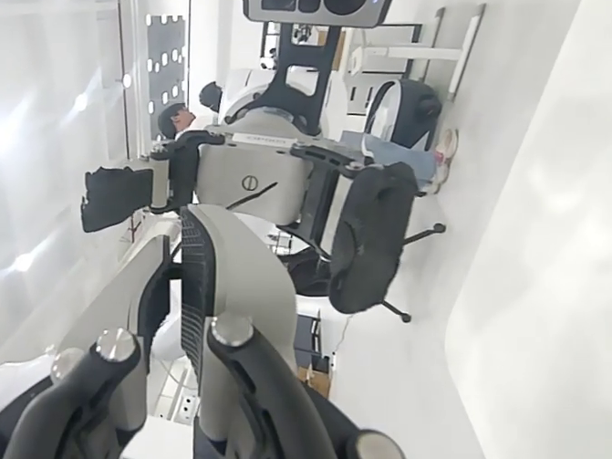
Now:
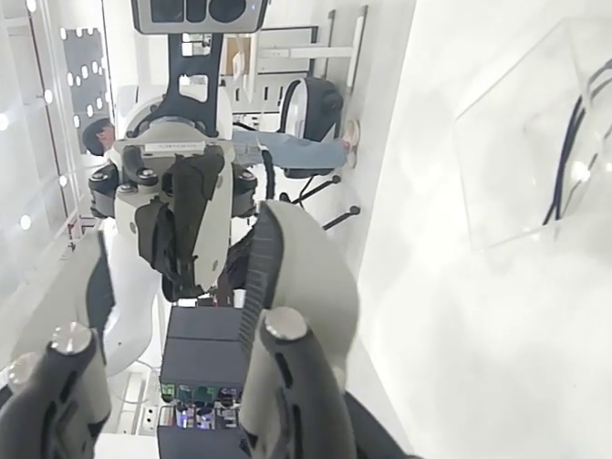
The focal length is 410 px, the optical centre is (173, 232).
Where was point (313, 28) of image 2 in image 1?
[416, 26]
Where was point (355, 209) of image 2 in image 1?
[439, 226]
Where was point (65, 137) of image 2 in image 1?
[138, 121]
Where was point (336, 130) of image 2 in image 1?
[429, 138]
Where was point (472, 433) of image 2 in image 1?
out of view
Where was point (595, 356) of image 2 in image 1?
out of view
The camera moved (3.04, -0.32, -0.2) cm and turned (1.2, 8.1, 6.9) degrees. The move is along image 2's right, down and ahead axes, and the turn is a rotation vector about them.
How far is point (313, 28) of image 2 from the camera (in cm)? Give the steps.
In image 1: (416, 26)
Lens distortion: small
Without the rotation = (416, 26) rotated by (-1.2, -8.1, -6.9) degrees = (318, 27)
Disparity in x = 318 - 313 = 5 px, too small to triangulate
Estimated depth ≈ 335.2 cm
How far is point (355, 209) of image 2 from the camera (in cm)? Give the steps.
In image 1: (439, 226)
Lens distortion: small
Without the rotation = (439, 226) rotated by (-1.2, -8.1, -6.9) degrees = (361, 209)
Disparity in x = 361 - 355 = 6 px, too small to triangulate
Estimated depth ≈ 243.9 cm
